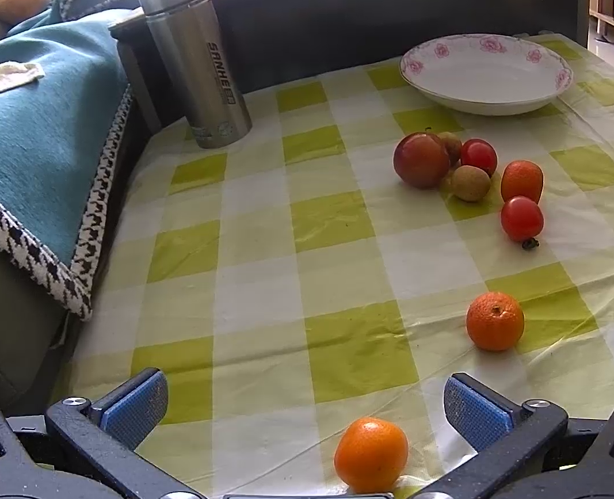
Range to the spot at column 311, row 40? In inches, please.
The spot at column 311, row 40 sits about 18.8 inches away.
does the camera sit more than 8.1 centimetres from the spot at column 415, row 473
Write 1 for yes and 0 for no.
1
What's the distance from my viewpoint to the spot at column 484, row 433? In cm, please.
The depth is 10.4 centimetres.
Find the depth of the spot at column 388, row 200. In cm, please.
It's 31.9 centimetres away.
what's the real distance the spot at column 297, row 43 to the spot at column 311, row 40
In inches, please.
Estimated: 0.7 inches.
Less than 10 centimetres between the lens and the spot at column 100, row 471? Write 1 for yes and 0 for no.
1
